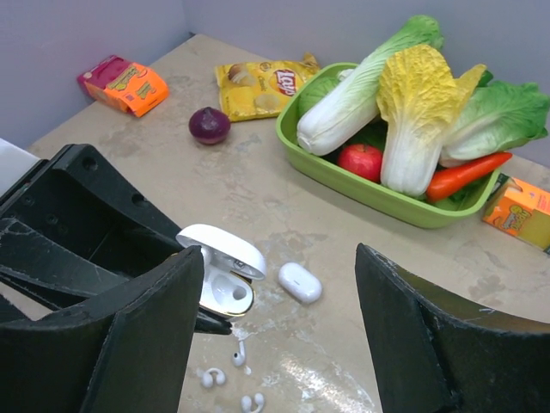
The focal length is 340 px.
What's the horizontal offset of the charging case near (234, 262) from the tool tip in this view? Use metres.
left: 0.025 m
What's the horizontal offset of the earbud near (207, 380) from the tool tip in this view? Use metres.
left: 0.089 m
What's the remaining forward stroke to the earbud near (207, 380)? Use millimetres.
22 mm
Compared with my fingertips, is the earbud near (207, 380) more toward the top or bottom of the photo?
bottom
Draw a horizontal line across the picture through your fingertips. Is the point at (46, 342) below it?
yes
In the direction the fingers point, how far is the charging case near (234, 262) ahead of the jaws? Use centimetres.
1.5 cm
